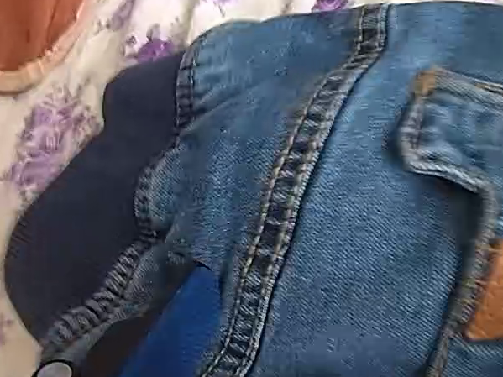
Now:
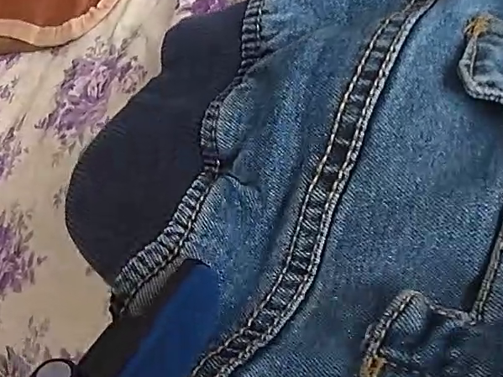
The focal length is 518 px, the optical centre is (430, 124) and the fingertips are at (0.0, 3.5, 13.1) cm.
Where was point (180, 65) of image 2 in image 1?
[119, 124]
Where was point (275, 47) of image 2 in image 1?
[208, 105]
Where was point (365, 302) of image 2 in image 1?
out of view
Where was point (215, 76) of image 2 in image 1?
[151, 137]
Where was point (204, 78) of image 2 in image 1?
[140, 139]
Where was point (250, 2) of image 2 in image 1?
[187, 52]
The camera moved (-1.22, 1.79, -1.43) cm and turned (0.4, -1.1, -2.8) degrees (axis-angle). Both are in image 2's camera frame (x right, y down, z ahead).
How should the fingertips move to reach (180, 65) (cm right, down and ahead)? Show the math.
Same point in image 1: (119, 124)
Lens distortion: too large to triangulate
Depth ≈ 15.2 cm
Right of the camera ≈ -8.0 cm
Down from the camera ≈ -1.9 cm
From the fingertips = (right, down, depth) - fingertips = (-8.0, -1.9, 15.2) - (0.0, 3.5, 13.1) = (-8.0, -5.4, 2.1) cm
Between the fingers? no
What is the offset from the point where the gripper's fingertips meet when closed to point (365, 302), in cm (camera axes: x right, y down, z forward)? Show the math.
Same point in image 1: out of view, so can't triangulate
Depth ≈ 10.5 cm
Right of the camera ≈ -1.4 cm
Down from the camera ≈ 3.8 cm
From the fingertips = (right, down, depth) - fingertips = (-1.4, 3.8, 10.5) - (0.0, 3.5, 13.1) = (-1.4, 0.3, -2.6) cm
Between the fingers? maybe
